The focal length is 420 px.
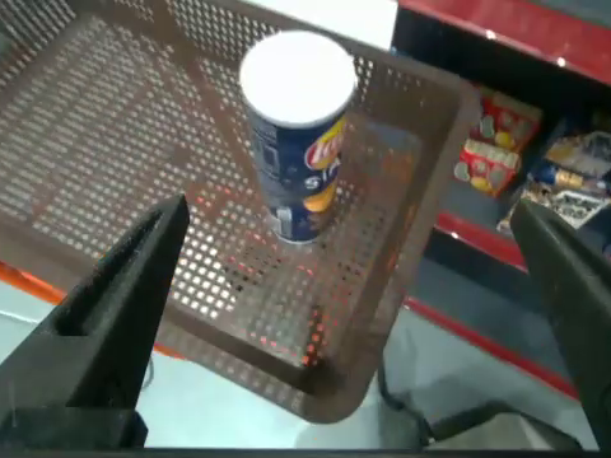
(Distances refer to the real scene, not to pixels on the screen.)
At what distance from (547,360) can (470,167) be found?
66.6cm

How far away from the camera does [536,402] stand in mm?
1046

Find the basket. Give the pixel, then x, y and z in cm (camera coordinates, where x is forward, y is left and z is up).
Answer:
(63,152), at (47.4, 27.0, 8.6)

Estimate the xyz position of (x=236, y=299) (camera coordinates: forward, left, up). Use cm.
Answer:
(40.7, 6.7, -6.8)

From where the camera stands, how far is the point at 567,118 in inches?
26.47

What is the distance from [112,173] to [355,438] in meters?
0.859

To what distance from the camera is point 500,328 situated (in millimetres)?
1107

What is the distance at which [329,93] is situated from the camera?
0.838 ft

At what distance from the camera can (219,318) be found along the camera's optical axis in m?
0.397

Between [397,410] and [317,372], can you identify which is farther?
[397,410]

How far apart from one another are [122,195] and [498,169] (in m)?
0.560

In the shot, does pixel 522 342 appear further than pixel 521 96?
Yes

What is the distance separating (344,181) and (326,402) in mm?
236

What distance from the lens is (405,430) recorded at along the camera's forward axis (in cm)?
102.5

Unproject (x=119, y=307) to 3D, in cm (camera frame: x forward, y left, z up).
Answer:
(8.6, 3.8, -1.6)

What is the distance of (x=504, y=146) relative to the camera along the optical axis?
28.59 inches

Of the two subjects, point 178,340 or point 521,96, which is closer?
point 178,340

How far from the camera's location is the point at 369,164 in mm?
461
